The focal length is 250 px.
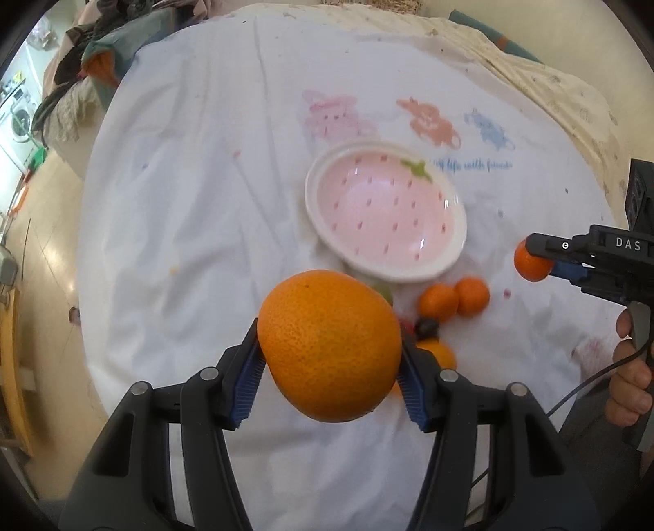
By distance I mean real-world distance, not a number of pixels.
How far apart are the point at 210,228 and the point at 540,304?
41.8cm

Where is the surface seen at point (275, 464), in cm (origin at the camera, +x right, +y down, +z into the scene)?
(-4.5, 17.1, 15.9)

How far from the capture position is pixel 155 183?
245 millimetres

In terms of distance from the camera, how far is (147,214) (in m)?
0.23

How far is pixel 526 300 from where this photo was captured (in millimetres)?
251

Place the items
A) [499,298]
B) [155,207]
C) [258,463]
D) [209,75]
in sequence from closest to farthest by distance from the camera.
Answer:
[258,463]
[155,207]
[499,298]
[209,75]

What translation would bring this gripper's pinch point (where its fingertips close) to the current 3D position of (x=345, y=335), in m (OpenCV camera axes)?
(0.006, -0.010, -0.048)

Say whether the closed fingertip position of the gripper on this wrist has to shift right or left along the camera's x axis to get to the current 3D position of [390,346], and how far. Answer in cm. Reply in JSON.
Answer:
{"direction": "right", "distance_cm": 2.3}

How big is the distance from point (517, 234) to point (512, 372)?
20.4cm

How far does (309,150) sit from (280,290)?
0.26 meters

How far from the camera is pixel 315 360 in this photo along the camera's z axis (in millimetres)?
80

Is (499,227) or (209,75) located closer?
(499,227)

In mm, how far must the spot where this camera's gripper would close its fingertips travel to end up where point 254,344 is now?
45

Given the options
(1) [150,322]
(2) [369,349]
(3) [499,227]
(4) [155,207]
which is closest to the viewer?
(2) [369,349]

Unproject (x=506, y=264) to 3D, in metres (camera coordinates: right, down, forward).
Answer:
(0.241, 0.002, 0.280)

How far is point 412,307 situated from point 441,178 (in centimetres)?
18.1

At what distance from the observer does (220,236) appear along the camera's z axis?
0.24m

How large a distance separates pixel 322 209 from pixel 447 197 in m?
0.17

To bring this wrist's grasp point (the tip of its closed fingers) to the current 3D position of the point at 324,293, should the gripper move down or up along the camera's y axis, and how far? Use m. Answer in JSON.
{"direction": "up", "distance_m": 0.023}

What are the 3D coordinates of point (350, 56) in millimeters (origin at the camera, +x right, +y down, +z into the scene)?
(50, -478, 439)

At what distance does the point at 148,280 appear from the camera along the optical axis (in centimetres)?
19.8

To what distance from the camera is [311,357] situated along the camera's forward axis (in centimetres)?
8.0

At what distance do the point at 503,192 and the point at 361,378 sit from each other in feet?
1.34

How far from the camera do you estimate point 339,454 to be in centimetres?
17.0

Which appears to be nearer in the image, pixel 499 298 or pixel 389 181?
pixel 499 298

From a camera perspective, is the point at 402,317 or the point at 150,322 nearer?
the point at 150,322

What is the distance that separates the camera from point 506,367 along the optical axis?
215 mm
